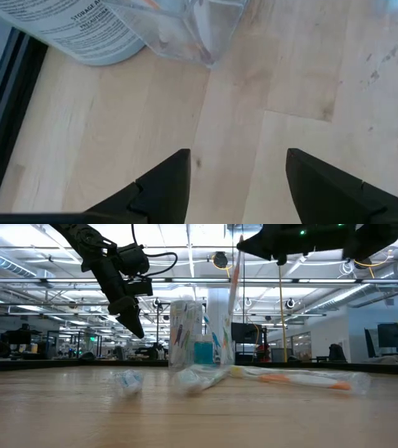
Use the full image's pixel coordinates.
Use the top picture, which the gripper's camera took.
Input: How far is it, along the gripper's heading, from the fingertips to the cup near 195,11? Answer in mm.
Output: about 69 millimeters
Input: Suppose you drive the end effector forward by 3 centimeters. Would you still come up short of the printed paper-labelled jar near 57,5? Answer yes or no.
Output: yes
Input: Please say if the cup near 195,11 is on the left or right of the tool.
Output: left
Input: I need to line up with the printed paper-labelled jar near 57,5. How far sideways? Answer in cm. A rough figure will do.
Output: 10 centimeters left
